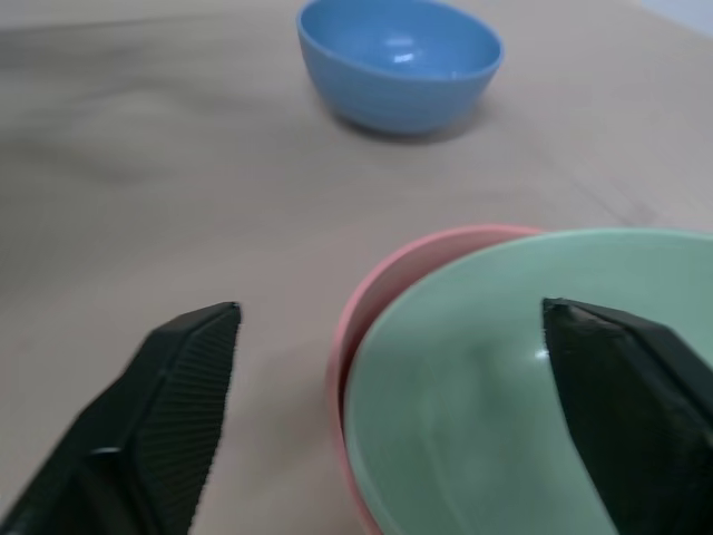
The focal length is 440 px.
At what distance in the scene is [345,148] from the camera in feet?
0.892

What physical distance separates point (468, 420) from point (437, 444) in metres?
0.014

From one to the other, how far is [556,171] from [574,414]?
247 mm

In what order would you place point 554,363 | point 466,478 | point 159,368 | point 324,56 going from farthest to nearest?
point 324,56, point 466,478, point 554,363, point 159,368

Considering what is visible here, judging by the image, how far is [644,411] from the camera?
6.5cm

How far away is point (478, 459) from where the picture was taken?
0.138 metres

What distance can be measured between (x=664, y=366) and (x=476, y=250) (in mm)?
88

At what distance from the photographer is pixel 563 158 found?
30.4cm

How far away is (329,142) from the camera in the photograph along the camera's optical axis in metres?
0.274

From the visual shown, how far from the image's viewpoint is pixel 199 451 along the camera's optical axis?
0.074 metres

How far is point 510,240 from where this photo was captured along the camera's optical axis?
0.472 ft

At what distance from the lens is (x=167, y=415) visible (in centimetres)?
6.4

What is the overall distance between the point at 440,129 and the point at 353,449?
0.820 feet

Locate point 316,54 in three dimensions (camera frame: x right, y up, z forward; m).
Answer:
(-0.019, 0.122, 0.250)

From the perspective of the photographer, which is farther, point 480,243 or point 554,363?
point 480,243

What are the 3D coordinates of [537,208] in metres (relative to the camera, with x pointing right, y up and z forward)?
(0.113, 0.035, 0.264)

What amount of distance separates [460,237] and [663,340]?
0.275 ft

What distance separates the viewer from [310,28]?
0.921ft

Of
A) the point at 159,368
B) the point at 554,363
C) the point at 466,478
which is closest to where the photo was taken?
the point at 159,368

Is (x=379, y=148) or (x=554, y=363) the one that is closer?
(x=554, y=363)

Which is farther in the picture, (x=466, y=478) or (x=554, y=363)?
(x=466, y=478)

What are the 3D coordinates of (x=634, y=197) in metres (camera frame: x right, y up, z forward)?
(0.187, 0.046, 0.287)

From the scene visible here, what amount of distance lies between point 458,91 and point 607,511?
23.1 centimetres
